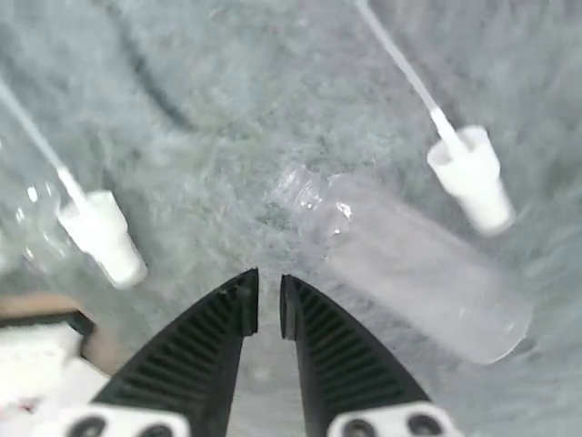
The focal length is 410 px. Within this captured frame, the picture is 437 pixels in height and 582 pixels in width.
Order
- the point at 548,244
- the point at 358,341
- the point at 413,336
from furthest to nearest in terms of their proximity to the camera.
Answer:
the point at 413,336, the point at 548,244, the point at 358,341

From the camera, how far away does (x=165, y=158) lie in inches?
7.13

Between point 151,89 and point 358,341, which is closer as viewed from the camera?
point 358,341

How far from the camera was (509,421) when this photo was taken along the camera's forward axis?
244 millimetres

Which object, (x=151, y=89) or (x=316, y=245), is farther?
(x=316, y=245)

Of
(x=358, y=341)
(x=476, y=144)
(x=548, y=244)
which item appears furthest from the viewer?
(x=548, y=244)

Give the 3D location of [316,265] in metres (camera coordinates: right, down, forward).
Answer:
(0.008, 0.023, 0.203)

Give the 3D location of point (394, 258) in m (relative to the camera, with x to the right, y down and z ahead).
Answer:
(0.046, 0.019, 0.200)

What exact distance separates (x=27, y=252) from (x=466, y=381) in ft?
0.793

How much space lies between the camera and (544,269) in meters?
0.200

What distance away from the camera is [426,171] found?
0.597ft

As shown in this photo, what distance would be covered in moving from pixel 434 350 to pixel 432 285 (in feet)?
0.140

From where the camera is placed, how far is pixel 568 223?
0.189 metres

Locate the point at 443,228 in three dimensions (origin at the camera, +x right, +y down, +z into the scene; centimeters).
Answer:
(6.8, 0.5, 19.3)

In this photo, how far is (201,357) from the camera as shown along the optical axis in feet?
0.315

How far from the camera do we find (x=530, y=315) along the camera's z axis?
211mm

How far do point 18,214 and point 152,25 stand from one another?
0.110m

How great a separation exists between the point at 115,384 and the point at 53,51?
14.2cm

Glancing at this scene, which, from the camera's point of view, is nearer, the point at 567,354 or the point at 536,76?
the point at 536,76

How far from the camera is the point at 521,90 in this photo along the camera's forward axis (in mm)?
166

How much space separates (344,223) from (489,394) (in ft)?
0.455

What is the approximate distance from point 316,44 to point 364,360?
12.2 cm

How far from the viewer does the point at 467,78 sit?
0.165 m
